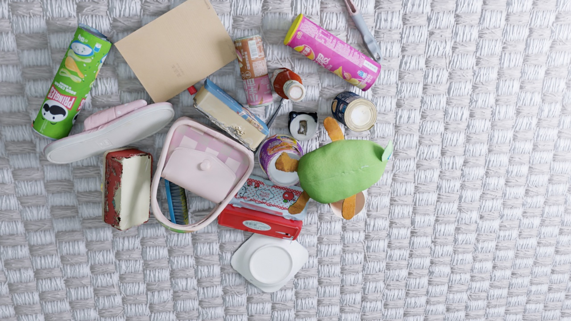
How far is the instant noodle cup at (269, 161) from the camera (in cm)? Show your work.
Opposite edges: (280, 134), (280, 186)
True size parallel to the image plane ≈ 11.6 cm
Size in pixels = 186 − 134 = 52 px
Focal length ≈ 410 px
Distance from the camera = focal length × true size ÷ size in pixels = 410 × 11.6 ÷ 52 = 91.5 cm
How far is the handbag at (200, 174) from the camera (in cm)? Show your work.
Opposite edges: (220, 132), (170, 230)
True size parallel to the image plane ≈ 23.5 cm
Size in pixels = √((220 − 170)² + (230 − 132)²) = 110 px
Distance from the camera = focal length × true size ÷ size in pixels = 410 × 23.5 ÷ 110 = 87.6 cm
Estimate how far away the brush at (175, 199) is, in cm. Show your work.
Opposite edges: (173, 183), (180, 224)
True size parallel to the image plane ≈ 9.6 cm
Size in pixels = √((180 − 173)² + (224 − 183)²) = 42 px
Distance from the camera = focal length × true size ÷ size in pixels = 410 × 9.6 ÷ 42 = 93.7 cm
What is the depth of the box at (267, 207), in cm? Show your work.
Opposite edges: (223, 209), (301, 229)
True size parallel to the image plane ≈ 19.1 cm
Size in pixels = √((301 − 223)² + (229 − 209)²) = 81 px
Distance from the camera = focal length × true size ÷ size in pixels = 410 × 19.1 ÷ 81 = 96.7 cm
